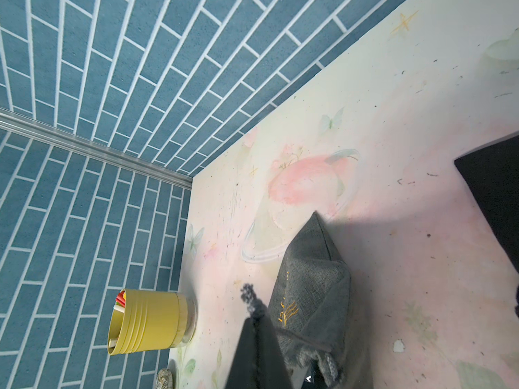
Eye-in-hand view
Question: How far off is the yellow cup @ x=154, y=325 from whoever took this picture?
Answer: 46.8 centimeters

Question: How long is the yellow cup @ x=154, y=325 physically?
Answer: 17.8 centimeters

